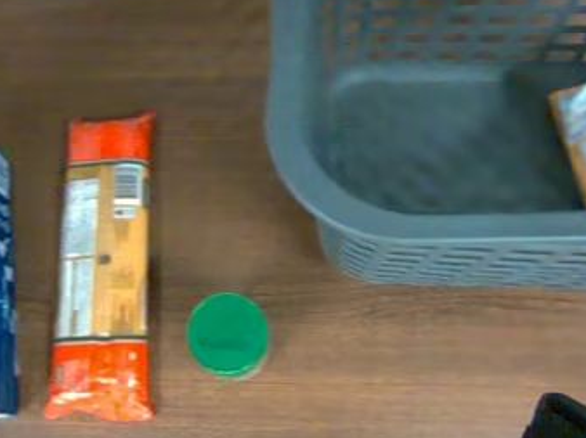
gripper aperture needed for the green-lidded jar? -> 0.064 meters.
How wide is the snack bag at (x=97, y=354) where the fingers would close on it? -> 0.083 meters.
